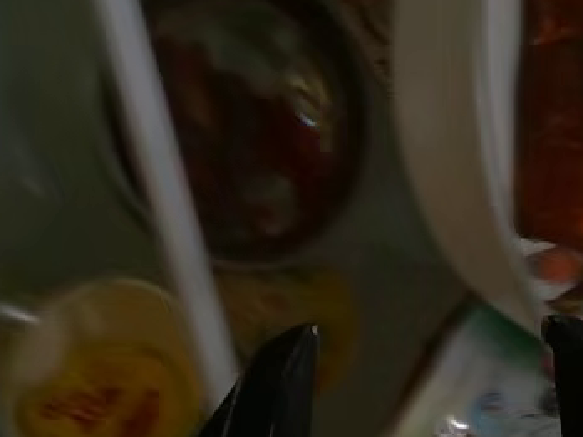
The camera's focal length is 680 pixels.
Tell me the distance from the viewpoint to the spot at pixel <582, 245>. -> Roughly 17.1 cm
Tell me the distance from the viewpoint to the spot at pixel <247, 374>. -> Roughly 9.2 cm
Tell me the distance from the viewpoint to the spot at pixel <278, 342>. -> Roughly 10.2 cm
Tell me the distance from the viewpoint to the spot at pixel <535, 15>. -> Roughly 17.6 cm
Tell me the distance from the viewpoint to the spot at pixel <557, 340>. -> Roughly 10.0 cm
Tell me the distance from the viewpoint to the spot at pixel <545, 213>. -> Roughly 17.1 cm
